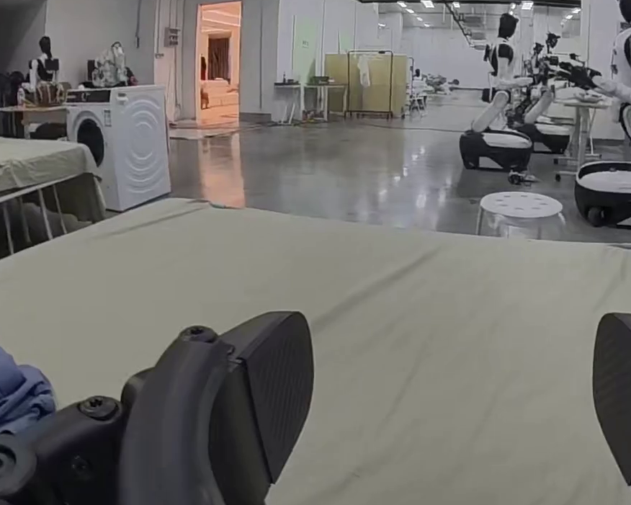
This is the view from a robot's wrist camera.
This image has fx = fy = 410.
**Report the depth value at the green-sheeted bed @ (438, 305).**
30.5 inches

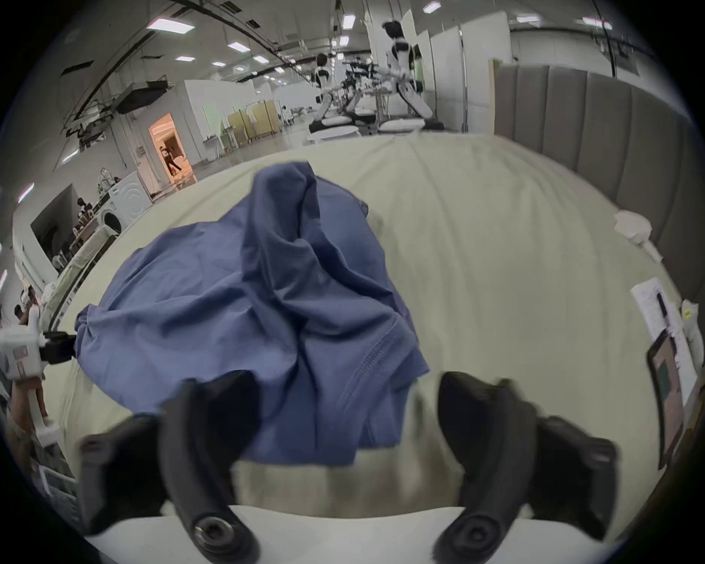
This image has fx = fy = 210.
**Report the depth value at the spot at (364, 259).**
8.2 inches

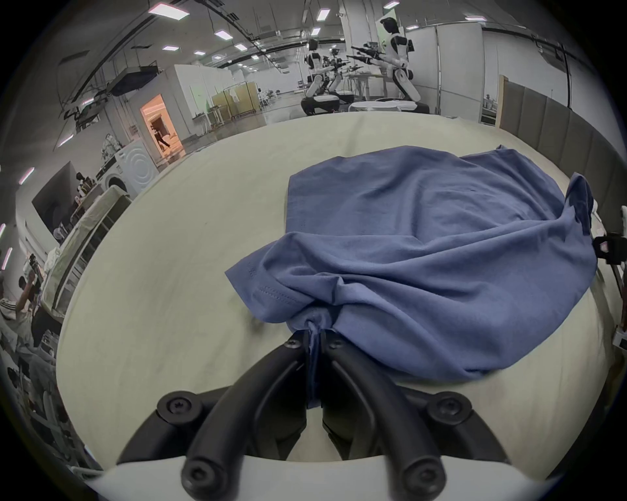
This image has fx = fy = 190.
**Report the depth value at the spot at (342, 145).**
13.9 inches

